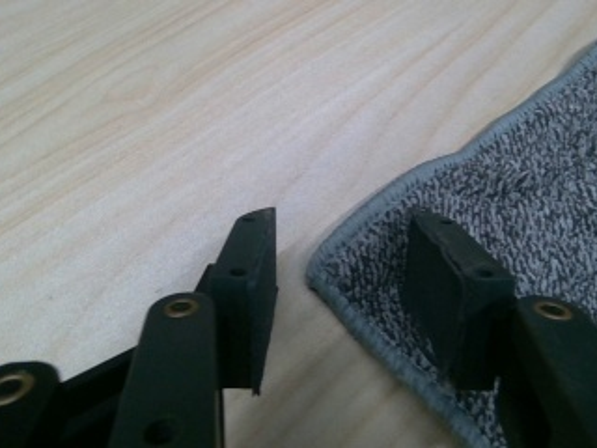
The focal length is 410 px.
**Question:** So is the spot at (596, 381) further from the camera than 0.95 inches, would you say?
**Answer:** Yes.

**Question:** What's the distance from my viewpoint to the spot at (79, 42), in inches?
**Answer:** Estimated at 5.8 inches.

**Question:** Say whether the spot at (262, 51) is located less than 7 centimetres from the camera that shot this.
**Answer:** No.

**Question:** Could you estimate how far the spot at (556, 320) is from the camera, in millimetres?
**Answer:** About 63 millimetres.

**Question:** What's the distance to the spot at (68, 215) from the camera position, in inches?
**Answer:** The depth is 4.8 inches.

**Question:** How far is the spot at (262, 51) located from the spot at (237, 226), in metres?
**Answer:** Approximately 0.082 metres.

